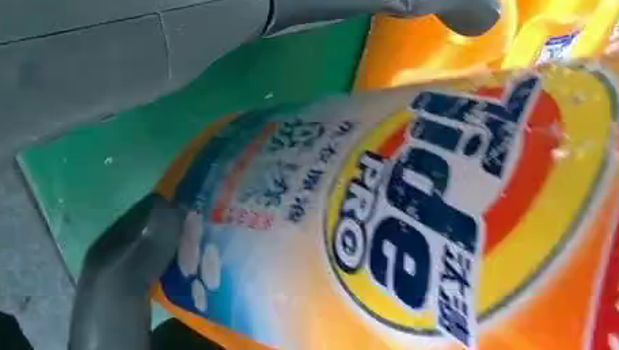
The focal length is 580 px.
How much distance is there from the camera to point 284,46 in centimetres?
32.1

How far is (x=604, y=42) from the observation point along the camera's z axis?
1.518 ft

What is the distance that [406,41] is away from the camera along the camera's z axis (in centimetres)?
30.6

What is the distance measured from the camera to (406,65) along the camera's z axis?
0.314 m

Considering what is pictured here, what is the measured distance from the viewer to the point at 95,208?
0.319m
